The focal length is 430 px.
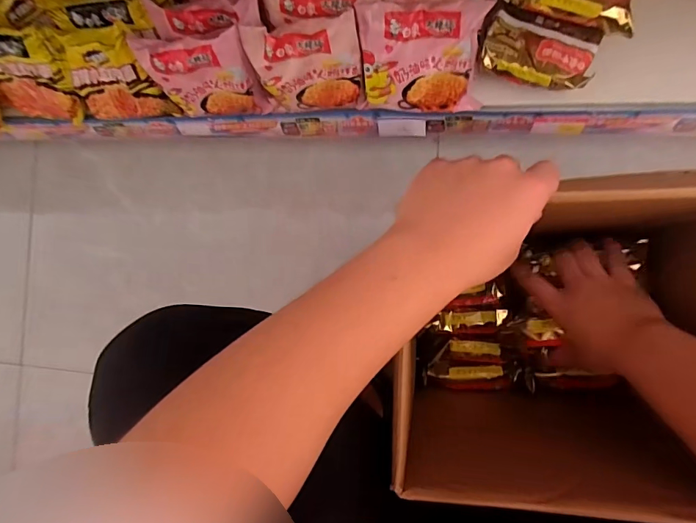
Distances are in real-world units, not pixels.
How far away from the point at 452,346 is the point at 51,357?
828mm

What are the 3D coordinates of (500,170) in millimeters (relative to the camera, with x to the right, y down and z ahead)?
(103, -61, 295)

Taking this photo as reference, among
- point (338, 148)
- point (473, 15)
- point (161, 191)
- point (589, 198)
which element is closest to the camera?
point (589, 198)

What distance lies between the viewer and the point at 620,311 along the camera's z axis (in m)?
0.41

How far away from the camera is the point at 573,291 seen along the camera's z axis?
459 millimetres

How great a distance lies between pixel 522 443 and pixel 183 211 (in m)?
0.68

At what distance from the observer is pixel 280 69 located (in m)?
0.56

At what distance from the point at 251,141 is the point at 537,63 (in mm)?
477

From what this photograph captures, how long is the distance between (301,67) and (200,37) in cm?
14.0

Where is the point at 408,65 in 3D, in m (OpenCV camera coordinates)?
(0.077, -0.248, 0.549)

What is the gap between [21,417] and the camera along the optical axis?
0.88 m

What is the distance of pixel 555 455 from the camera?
1.472ft

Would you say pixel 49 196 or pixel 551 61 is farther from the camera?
pixel 49 196

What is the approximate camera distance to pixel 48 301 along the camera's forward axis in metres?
0.89

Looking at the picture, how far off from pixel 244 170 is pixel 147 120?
0.17 metres

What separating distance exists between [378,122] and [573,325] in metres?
0.39

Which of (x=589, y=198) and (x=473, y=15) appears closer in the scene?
(x=589, y=198)

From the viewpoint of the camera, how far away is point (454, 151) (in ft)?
2.40

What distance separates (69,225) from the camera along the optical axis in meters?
0.85

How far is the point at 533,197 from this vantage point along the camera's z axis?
297mm

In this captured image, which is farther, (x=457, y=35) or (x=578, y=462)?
(x=457, y=35)

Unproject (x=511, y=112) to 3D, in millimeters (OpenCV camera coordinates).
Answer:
(226, -207, 602)

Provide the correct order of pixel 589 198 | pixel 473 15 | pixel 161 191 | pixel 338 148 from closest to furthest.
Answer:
pixel 589 198 < pixel 473 15 < pixel 338 148 < pixel 161 191
